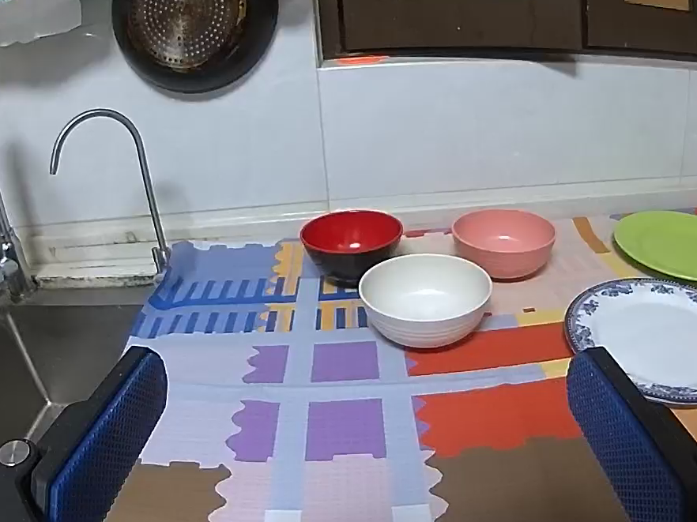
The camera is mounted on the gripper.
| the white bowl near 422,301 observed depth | 20 in |
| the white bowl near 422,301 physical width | 5 in |
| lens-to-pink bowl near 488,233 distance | 24 in |
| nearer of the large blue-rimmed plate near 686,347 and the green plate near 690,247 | the large blue-rimmed plate |
